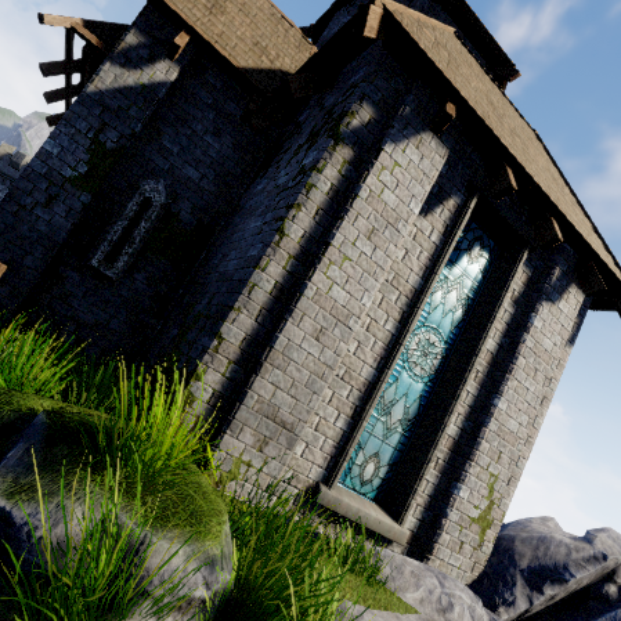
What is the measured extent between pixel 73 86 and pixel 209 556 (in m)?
9.60

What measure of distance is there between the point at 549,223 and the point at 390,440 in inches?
162

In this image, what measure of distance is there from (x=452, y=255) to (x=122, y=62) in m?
6.15

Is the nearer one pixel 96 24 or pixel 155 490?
pixel 155 490

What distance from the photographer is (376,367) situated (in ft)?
20.5

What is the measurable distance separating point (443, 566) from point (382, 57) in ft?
23.9

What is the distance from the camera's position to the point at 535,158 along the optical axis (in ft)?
27.5

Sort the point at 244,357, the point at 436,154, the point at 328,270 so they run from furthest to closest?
the point at 436,154 > the point at 328,270 > the point at 244,357

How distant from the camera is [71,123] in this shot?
6632mm

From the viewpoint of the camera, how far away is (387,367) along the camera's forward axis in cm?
625

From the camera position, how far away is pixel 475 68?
8.66 m

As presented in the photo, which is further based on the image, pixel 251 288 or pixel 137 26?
pixel 137 26

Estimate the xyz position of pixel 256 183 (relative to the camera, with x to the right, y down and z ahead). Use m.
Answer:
(-0.98, -2.24, 7.78)

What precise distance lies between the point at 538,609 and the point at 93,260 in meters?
9.15

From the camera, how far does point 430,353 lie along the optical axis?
276 inches

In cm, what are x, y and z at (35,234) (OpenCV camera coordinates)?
(-423, -117, 641)

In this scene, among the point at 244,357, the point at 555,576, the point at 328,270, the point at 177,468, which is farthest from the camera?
the point at 555,576

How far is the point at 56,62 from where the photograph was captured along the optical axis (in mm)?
7615

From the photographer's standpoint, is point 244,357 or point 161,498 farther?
point 244,357

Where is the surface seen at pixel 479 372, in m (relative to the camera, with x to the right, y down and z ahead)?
(2.63, 0.99, 7.29)

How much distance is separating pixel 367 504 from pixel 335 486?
0.78 m

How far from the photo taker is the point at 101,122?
6.86 m

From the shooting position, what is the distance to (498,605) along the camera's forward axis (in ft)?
23.1
